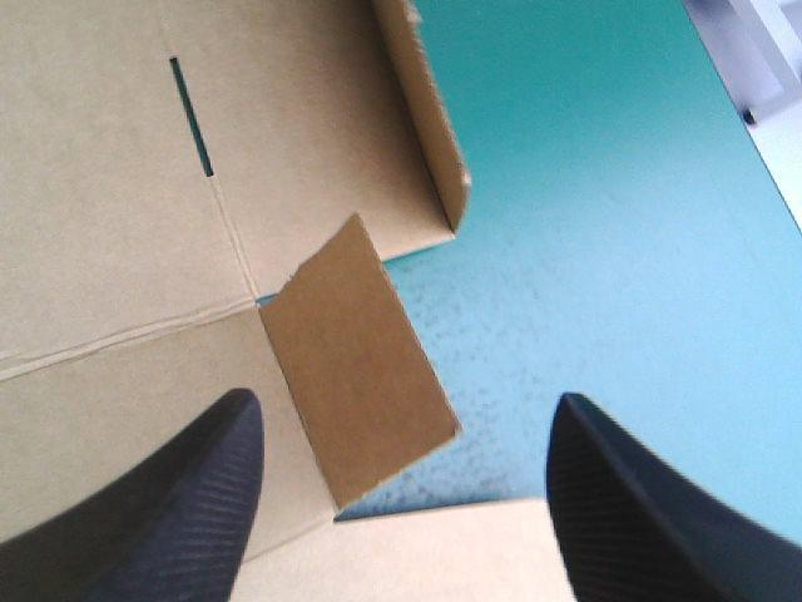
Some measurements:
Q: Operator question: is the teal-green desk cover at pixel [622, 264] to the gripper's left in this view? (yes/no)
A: no
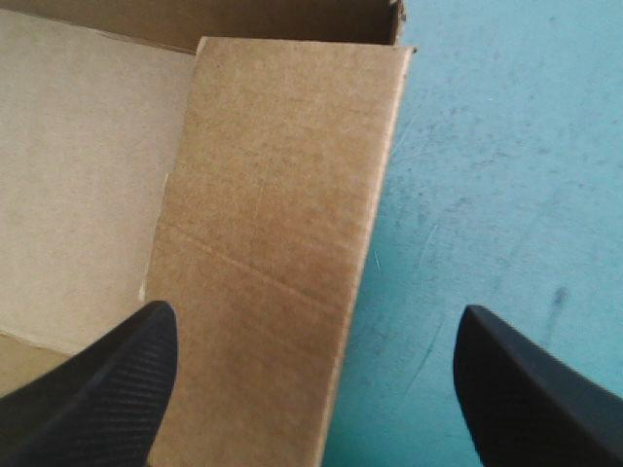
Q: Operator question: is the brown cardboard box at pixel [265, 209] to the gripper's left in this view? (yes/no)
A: yes
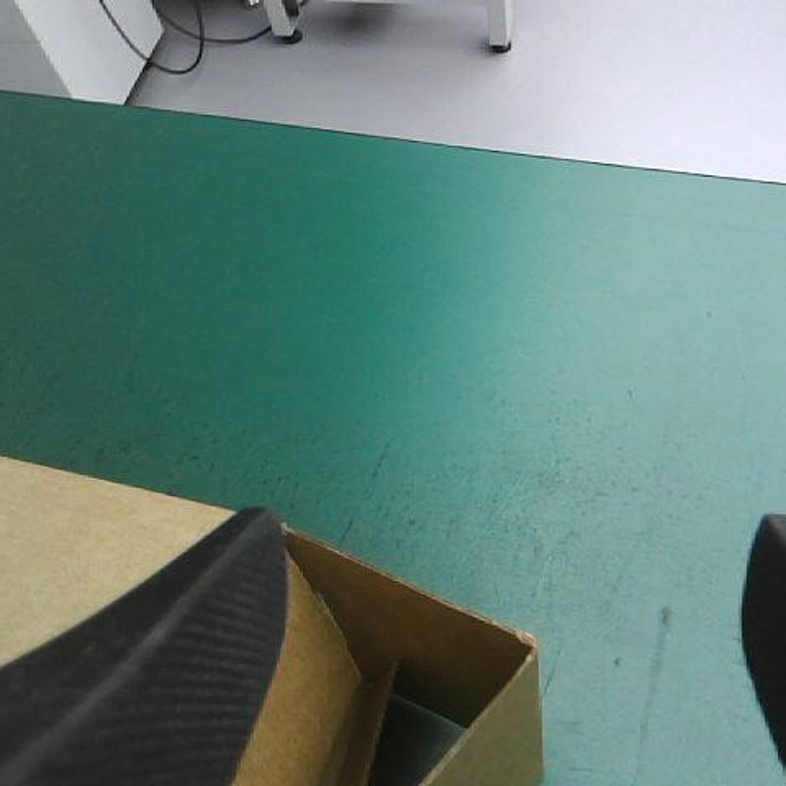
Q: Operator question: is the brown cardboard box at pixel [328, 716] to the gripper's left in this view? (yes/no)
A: yes
